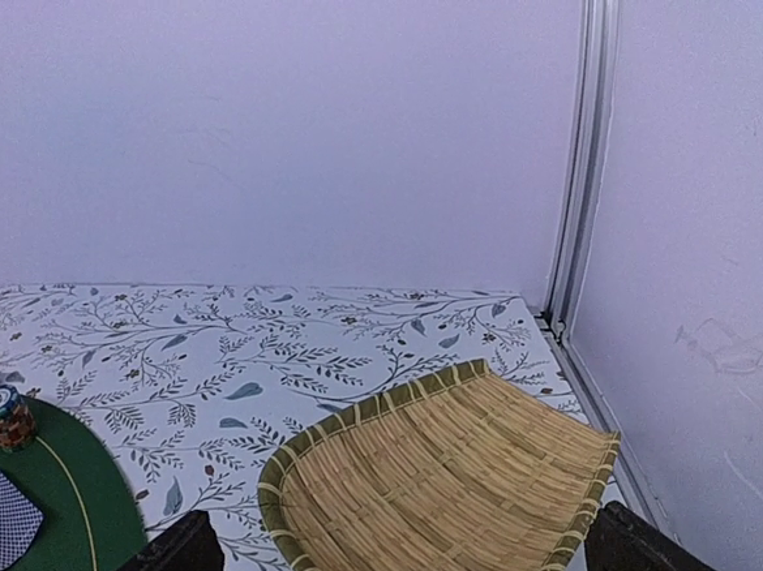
the floral table cover @ (192, 378) left/right of gripper: left
gripper advance to level with the woven basket @ (438, 502): 11.3 cm
